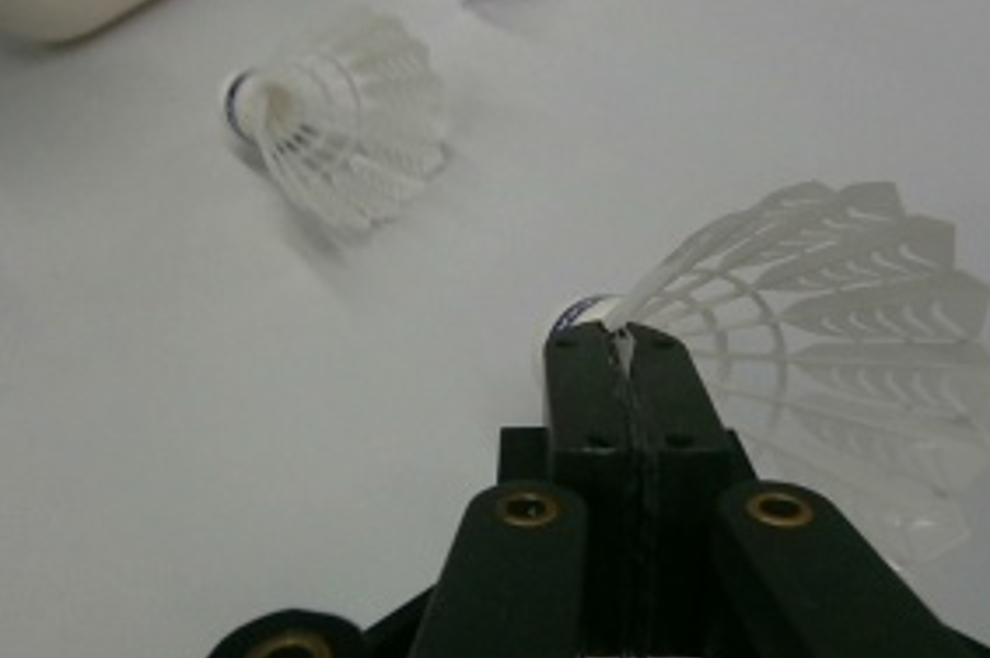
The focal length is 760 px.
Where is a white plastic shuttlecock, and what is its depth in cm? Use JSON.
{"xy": [337, 106], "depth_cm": 26.1}
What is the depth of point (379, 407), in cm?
20.1
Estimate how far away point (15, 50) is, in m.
0.34
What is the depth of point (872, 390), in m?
0.13
